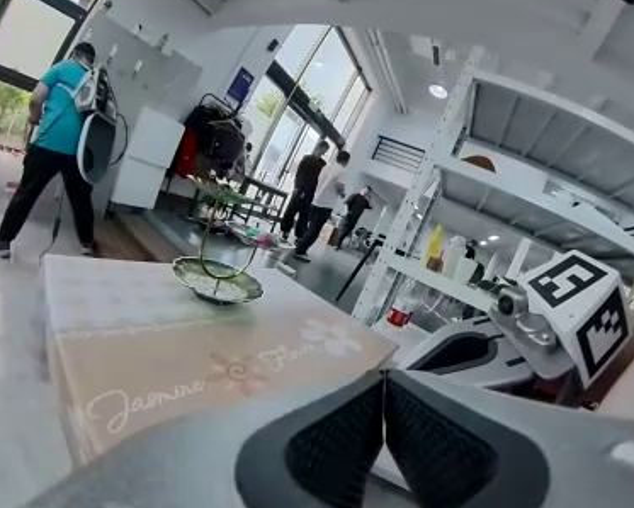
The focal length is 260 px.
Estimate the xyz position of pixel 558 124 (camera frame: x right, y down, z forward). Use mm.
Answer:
(999, -572, 711)

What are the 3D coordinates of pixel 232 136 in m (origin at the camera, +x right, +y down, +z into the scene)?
(-1.118, -1.450, 3.141)

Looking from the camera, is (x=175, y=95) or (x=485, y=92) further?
(x=175, y=95)

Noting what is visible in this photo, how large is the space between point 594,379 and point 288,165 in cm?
575.9

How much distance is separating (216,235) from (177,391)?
3050 millimetres

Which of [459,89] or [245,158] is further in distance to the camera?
[245,158]

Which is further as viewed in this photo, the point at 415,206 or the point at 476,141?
the point at 476,141

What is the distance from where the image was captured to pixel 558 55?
0.91m

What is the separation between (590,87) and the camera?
859 millimetres

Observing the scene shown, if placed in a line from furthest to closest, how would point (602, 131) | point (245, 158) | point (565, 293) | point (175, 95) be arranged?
1. point (245, 158)
2. point (175, 95)
3. point (602, 131)
4. point (565, 293)

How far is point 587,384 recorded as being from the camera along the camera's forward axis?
107 millimetres

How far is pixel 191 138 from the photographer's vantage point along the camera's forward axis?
3.05m

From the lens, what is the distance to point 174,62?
234.3 cm

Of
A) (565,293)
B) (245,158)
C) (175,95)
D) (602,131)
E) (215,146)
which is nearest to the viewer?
(565,293)

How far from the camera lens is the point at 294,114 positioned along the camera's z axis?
16.222 feet

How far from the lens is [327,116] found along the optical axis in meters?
5.59

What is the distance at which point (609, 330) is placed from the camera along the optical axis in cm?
10.1

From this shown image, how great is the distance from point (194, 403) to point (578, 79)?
2.32 m

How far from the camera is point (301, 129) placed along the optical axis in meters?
5.27

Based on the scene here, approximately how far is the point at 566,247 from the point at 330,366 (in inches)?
54.25

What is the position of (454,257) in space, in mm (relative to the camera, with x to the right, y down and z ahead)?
(550, 17, 935)

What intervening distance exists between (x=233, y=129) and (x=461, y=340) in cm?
355.6

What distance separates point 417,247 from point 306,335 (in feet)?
3.18
